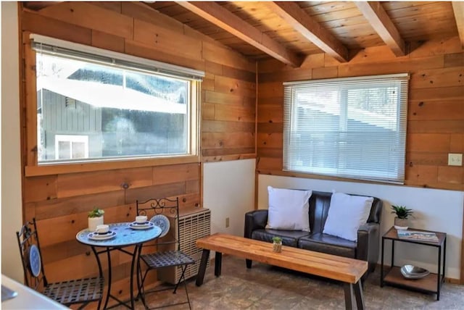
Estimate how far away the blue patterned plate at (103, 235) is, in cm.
260.4
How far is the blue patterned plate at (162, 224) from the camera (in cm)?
328.3
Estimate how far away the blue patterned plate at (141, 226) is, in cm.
291.8
